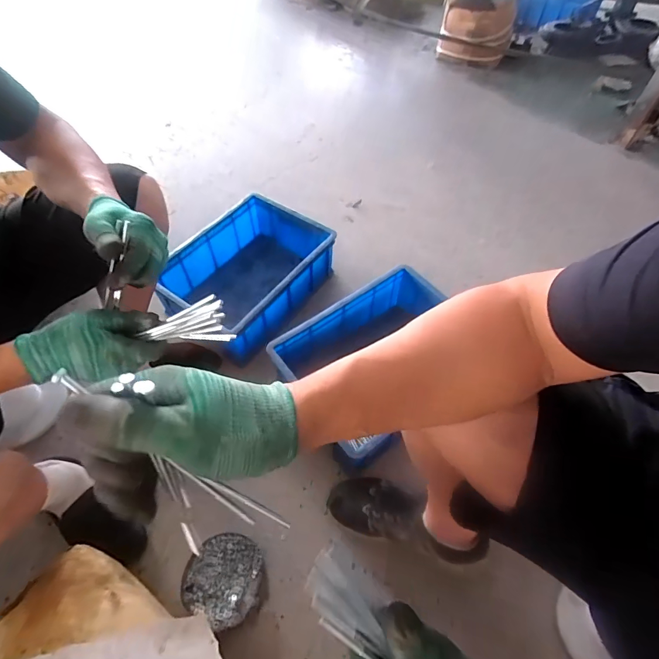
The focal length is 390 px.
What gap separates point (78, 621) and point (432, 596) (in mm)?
571

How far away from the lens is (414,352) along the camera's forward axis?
0.990ft

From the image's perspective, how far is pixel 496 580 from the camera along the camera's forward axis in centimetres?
70.7

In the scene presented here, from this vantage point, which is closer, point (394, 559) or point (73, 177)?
point (73, 177)

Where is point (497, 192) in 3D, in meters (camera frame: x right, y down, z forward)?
(0.540, -0.441, 1.257)

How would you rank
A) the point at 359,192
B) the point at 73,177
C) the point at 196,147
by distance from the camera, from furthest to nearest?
the point at 196,147
the point at 359,192
the point at 73,177

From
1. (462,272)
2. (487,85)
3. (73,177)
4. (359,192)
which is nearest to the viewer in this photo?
(73,177)

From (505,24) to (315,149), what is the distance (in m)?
1.130

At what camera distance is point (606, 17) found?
193.0cm

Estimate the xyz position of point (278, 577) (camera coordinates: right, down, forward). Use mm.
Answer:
(-91, 444, 700)

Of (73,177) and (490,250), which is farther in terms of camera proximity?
(490,250)

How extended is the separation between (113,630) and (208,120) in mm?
1683

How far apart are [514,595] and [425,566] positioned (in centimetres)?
15.5

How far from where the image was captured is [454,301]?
33.2 centimetres

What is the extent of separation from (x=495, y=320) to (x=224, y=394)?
0.719 feet

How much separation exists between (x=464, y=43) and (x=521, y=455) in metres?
2.155

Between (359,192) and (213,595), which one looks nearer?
(213,595)

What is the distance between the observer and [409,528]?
66.7 cm

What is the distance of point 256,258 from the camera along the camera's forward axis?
3.828 ft

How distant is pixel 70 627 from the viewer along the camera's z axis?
0.561 metres

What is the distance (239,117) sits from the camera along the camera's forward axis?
1.710 metres

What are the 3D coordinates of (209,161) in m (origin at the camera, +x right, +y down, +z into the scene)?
(-0.456, -0.639, 1.493)

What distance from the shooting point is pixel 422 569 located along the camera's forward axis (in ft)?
2.395
